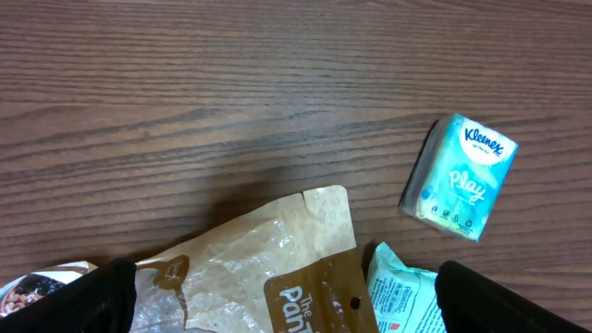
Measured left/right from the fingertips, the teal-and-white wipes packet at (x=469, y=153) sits 12 cm right.
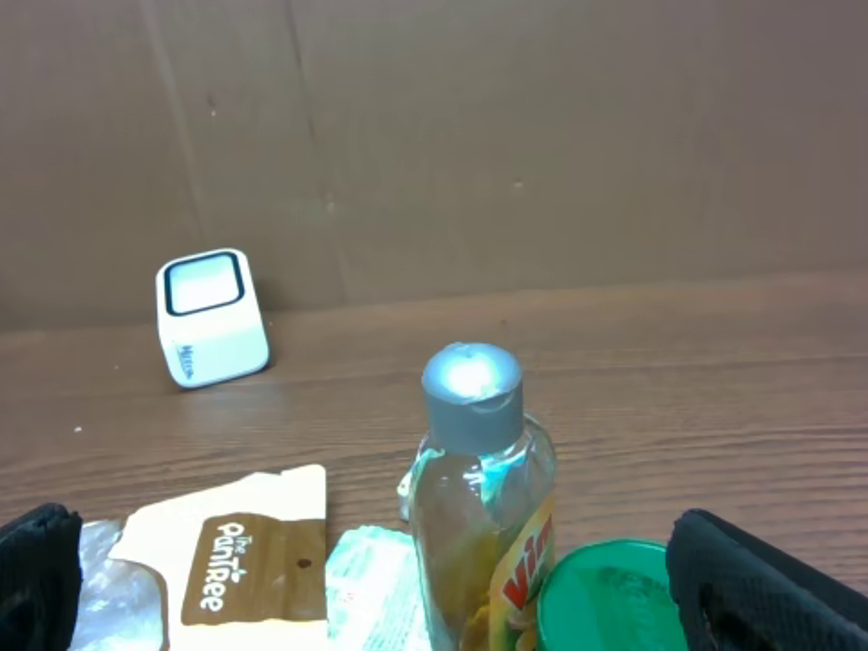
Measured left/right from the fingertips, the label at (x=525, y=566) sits 5 cm right.
